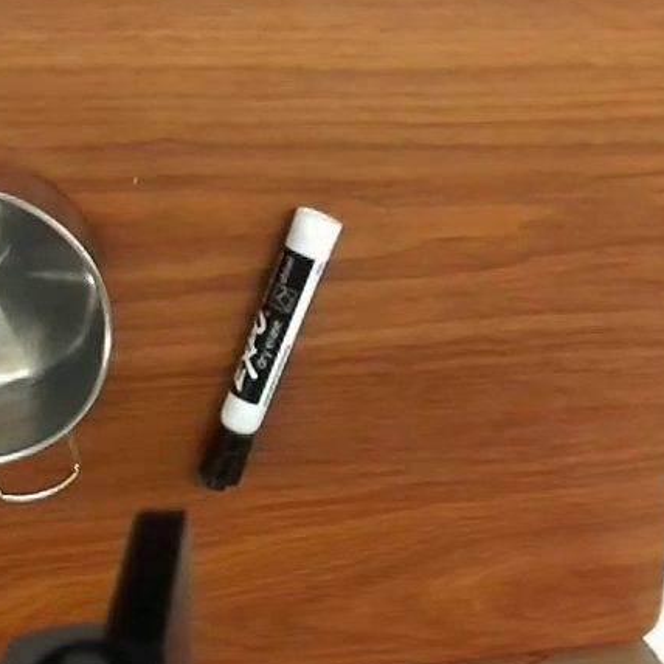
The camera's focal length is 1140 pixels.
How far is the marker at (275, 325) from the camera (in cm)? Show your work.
Real span ~ 12.3 cm
Opposite edges: (211, 488), (321, 213)
Span in the image = sqrt((321 - 211)**2 + (488 - 213)**2) = 296 px
Distance from the camera = focal length * real span / span in the image = 1140 * 12.3 / 296 = 47.4 cm
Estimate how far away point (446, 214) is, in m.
0.453
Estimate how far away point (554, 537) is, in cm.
52.1
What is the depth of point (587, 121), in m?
0.448
